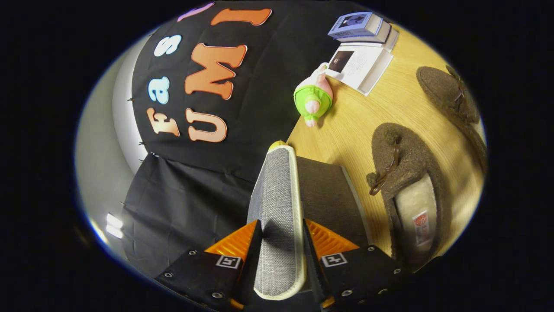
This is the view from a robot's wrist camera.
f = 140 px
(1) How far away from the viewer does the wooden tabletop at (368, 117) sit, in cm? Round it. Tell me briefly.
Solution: Maybe 25 centimeters.
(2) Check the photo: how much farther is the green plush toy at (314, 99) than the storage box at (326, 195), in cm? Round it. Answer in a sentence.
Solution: It's 12 centimeters farther away.
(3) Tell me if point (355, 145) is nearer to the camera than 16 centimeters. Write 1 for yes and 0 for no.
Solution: 0
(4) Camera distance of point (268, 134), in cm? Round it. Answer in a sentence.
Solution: I'd estimate 85 centimeters.
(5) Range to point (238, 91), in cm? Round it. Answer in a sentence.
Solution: I'd say 62 centimeters.
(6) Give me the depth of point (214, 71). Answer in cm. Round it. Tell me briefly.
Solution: Looks like 51 centimeters.
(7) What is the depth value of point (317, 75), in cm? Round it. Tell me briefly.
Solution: About 31 centimeters from the camera.
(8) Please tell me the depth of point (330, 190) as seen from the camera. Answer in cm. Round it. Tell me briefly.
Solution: 22 centimeters or so.
